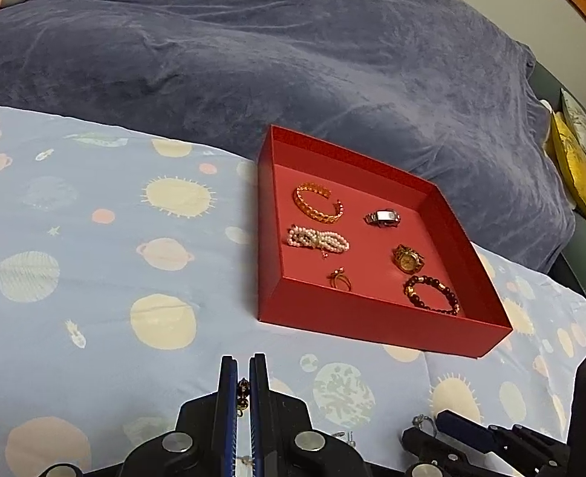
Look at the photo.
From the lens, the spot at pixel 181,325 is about 23cm away.
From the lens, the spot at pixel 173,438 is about 7cm away.
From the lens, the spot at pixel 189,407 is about 9cm away.
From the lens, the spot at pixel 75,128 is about 35cm away.
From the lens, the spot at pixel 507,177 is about 100cm away.
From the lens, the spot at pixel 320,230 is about 38cm away.
